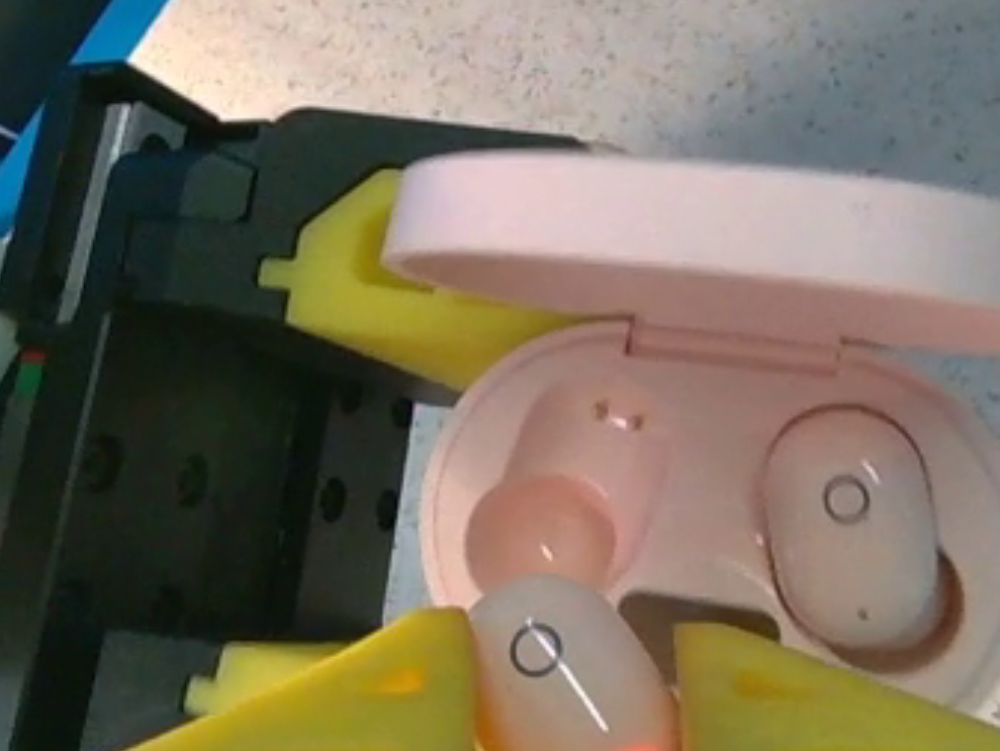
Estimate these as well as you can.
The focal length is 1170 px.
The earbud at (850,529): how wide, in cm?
about 1.5 centimetres
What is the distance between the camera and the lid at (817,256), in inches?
about 3.2 inches
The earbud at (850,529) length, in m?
about 0.021 metres
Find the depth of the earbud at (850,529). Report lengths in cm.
about 10.4 centimetres
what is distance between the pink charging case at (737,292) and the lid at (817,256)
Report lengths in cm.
about 1.1 centimetres
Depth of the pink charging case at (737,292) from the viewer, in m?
about 0.090 metres
